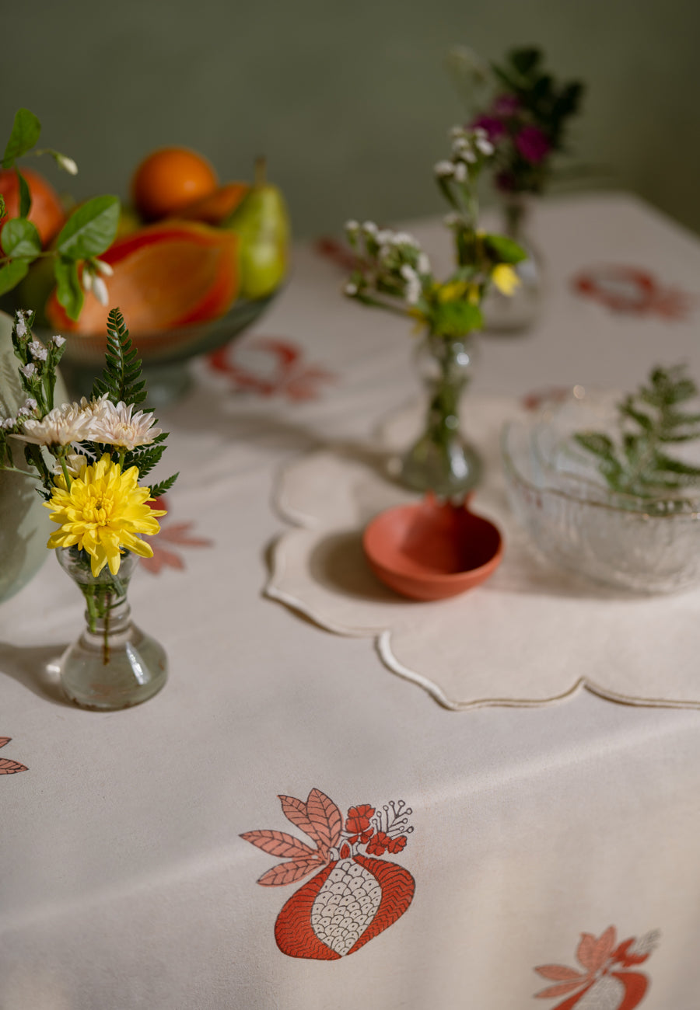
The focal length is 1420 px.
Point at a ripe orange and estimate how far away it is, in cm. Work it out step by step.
Position in the image: (171, 182)
Edge pixels: (134, 199), (209, 165)
Apparent size = sqrt((209 - 134)**2 + (199 - 165)**2) = 82 px
Physical size ~ 7.2 cm
Distance from the camera = focal length * physical size / apparent size = 1420 * 7.2 / 82 = 124.7 cm
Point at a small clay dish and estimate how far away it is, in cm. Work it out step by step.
Position in the image: (432, 548)
Edge pixels: (363, 546), (502, 551)
Apparent size = sqrt((502 - 363)**2 + (551 - 546)**2) = 139 px
Physical size ~ 10.1 cm
Distance from the camera = focal length * physical size / apparent size = 1420 * 10.1 / 139 = 103.2 cm
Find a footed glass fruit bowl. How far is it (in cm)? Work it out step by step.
Position in the image: (158, 350)
Edge pixels: (64, 372), (273, 299)
Apparent size = sqrt((273 - 64)**2 + (372 - 299)**2) = 221 px
Physical size ~ 17.6 cm
Distance from the camera = focal length * physical size / apparent size = 1420 * 17.6 / 221 = 113.1 cm
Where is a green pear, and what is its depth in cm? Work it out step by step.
Position in the image: (261, 236)
Edge pixels: (261, 158), (261, 297)
Apparent size = 297 - 158 = 139 px
Physical size ~ 11.5 cm
Distance from the camera = focal length * physical size / apparent size = 1420 * 11.5 / 139 = 117.5 cm
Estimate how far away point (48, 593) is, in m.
0.99
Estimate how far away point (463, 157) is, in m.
1.04
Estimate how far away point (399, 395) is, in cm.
124.2
